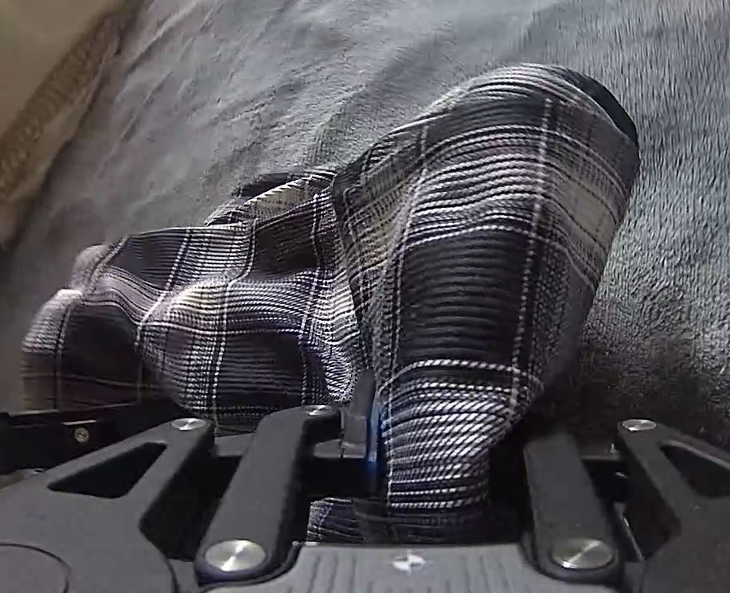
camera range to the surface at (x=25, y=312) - 0.523 meters
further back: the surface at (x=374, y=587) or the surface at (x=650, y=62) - The surface at (x=650, y=62)
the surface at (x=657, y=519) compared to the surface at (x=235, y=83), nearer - The surface at (x=657, y=519)
